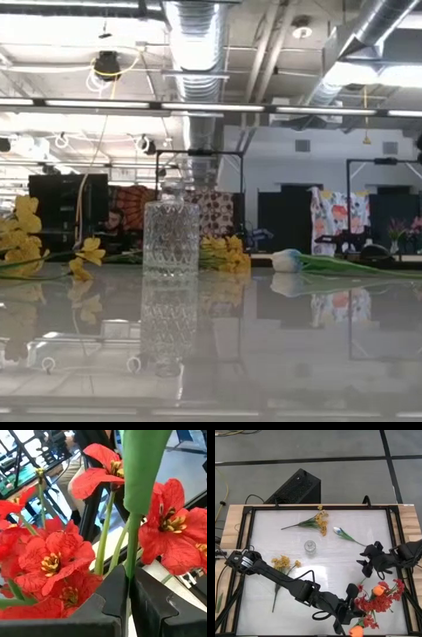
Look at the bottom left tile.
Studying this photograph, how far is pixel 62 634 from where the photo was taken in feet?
0.115

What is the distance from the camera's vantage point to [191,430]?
98.00 inches

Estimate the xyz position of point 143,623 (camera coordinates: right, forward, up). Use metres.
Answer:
(0.015, 0.076, -0.033)

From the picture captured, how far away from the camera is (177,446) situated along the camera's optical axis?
9.839 feet

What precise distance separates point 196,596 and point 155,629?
0.338 meters

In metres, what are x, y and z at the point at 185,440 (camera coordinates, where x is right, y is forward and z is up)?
(1.095, 2.823, 1.243)

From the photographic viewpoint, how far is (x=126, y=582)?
3.47 inches

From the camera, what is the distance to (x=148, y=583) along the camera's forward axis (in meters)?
0.082

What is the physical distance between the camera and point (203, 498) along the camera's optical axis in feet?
1.656

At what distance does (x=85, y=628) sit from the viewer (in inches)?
1.36

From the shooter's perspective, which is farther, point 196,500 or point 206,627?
point 196,500

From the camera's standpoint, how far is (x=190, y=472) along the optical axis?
91.33 inches

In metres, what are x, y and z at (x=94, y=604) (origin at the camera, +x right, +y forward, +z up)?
(-0.003, 0.066, -0.022)

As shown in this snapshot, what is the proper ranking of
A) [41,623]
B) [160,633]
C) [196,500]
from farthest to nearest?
[196,500] > [160,633] > [41,623]

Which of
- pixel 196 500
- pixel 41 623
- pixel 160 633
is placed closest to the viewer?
pixel 41 623

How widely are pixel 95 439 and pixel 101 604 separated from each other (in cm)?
29.6

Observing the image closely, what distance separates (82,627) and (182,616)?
3.5 cm

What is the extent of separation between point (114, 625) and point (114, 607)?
0.031 m

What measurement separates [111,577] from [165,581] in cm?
35.2

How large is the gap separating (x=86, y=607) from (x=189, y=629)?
31 millimetres

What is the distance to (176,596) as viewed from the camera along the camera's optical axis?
0.070 meters

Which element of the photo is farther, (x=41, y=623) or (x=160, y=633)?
(x=160, y=633)
